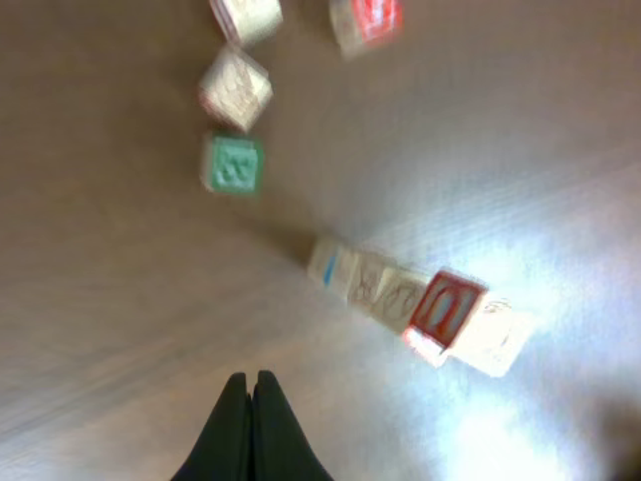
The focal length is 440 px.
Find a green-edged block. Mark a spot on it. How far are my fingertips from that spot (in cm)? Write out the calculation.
Where the fingertips would meet: at (252, 395), depth ≈ 9.5 cm
Green-edged block: at (233, 167), depth ≈ 24.8 cm
Ahead = object depth - fingertip depth = 24.8 - 9.5 = 15.3 cm
Right of the fingertips ≈ -1.3 cm
Down from the fingertips ≈ -7.6 cm
Total distance = √(ahead² + right² + down²) = √(15.3² + (-1.3)² + (-7.6)²) = 17.1 cm
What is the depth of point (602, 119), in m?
0.348
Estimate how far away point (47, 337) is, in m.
0.269
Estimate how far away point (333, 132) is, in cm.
29.2
